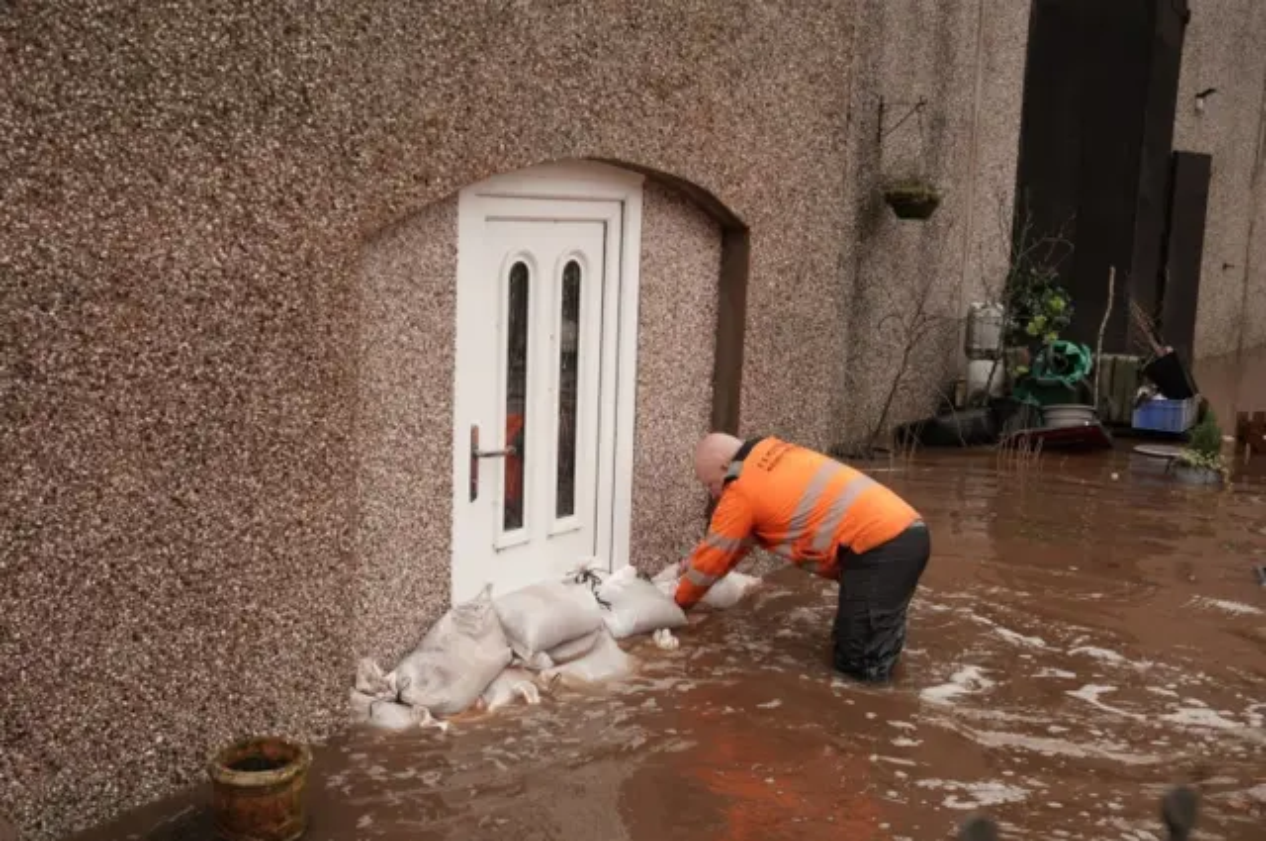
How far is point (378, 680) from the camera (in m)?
5.773
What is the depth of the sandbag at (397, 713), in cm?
565.2
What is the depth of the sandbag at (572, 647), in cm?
641.4
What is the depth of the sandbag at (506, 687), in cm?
603.9
